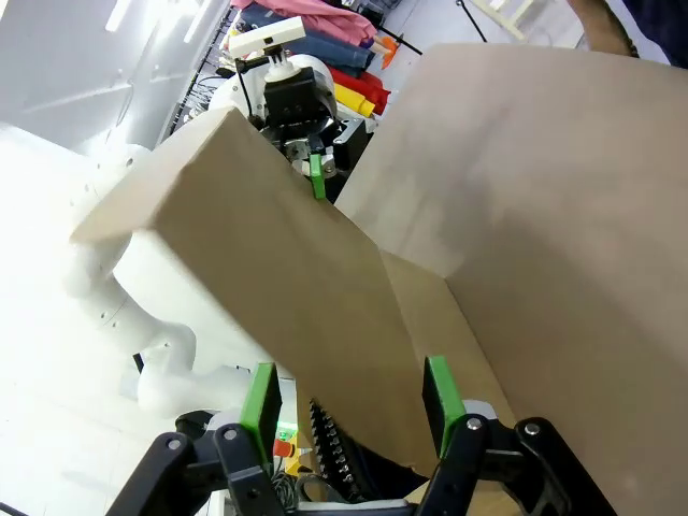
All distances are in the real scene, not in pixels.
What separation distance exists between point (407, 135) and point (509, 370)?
45.8 centimetres

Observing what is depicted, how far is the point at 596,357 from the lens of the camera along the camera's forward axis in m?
0.205

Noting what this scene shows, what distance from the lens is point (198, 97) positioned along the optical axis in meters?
1.765

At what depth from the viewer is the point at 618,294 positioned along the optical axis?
0.206m

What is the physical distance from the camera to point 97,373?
1.922 meters

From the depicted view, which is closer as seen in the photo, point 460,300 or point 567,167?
point 567,167

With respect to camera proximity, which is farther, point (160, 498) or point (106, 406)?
point (106, 406)

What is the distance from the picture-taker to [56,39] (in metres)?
1.624

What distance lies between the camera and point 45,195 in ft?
4.742

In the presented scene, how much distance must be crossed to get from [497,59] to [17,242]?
7.103 ft

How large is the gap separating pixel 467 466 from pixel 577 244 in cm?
22.3

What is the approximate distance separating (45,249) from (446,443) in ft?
6.869

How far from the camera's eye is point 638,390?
16.9 cm

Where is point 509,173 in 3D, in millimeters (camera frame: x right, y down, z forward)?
(161, -88, 354)

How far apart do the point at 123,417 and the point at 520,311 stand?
253.2 centimetres

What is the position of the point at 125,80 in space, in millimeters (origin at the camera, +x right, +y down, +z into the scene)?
(-2119, -1768, 3057)

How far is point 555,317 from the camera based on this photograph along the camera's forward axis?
0.248 m

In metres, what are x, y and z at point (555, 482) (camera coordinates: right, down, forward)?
(0.056, 0.058, 0.082)

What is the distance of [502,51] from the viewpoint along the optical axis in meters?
0.435

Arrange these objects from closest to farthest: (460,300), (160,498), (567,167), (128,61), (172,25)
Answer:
(160,498), (567,167), (460,300), (128,61), (172,25)

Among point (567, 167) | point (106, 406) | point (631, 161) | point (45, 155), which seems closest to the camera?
point (631, 161)

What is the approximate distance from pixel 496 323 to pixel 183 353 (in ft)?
2.371

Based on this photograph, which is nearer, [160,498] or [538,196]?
[160,498]
